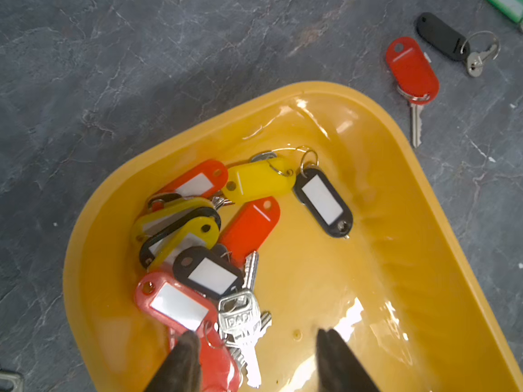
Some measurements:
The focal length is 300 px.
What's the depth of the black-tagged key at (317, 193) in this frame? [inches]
7.7 inches from the camera.

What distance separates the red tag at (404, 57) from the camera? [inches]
The red tag at (404, 57) sits about 8.6 inches away.

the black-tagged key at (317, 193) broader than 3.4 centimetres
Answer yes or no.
no

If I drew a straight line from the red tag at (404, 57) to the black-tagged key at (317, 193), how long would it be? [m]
About 0.115 metres, straight-line.

